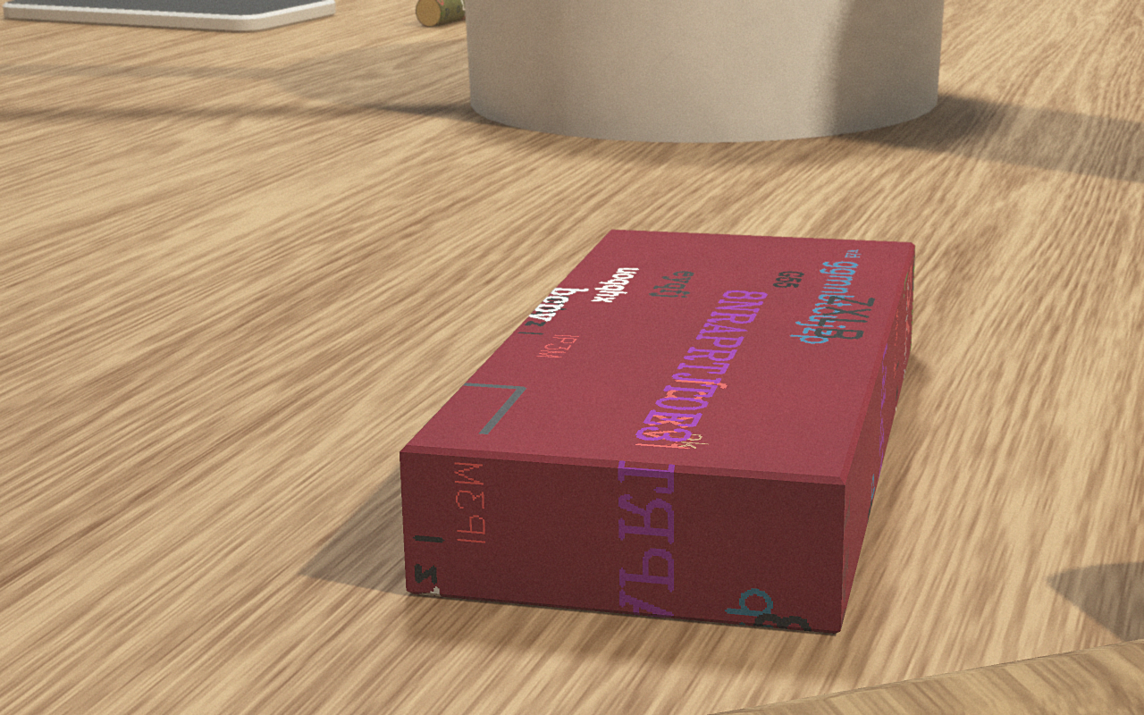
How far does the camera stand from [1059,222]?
468 millimetres

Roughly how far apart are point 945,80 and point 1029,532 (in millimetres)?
425

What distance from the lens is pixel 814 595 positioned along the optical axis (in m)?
0.247

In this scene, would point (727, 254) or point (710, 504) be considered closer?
point (710, 504)

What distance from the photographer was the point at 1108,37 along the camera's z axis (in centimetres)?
77.7

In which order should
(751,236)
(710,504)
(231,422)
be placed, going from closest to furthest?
(710,504)
(231,422)
(751,236)

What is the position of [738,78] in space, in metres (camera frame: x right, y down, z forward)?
(0.052, -0.087, 0.569)

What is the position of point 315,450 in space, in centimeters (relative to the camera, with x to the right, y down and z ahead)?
(-4.5, 1.6, 32.0)

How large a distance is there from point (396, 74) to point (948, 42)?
0.772 ft

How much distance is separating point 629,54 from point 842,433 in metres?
0.332

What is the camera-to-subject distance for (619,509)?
250mm

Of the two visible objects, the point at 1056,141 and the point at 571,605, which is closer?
the point at 571,605

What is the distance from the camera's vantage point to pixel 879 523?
0.285m

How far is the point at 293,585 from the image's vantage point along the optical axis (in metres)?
0.267

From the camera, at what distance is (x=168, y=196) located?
1.692ft

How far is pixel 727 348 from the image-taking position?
29.6cm

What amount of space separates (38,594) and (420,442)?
6.1 cm

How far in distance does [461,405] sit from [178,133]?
1.188 ft

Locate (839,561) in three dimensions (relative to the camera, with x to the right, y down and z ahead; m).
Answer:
(0.036, 0.027, 0.244)

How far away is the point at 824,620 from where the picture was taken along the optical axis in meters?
0.248

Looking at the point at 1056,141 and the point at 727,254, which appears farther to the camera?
the point at 1056,141

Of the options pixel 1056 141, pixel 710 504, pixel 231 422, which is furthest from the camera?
pixel 1056 141

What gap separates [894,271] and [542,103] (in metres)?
0.272
